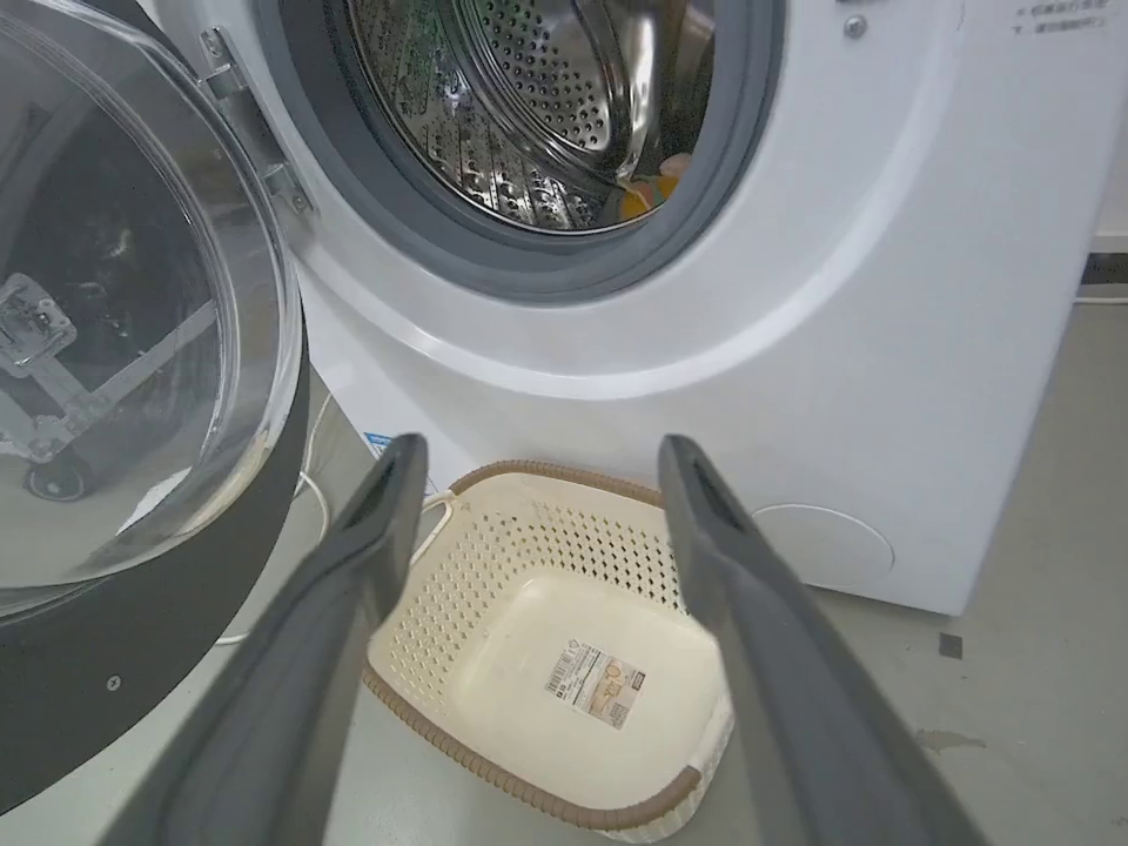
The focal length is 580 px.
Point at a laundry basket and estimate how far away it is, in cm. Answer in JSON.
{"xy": [532, 552], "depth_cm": 61.4}
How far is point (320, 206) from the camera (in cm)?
47.6
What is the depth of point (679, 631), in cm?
53.8
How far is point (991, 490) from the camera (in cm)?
35.3
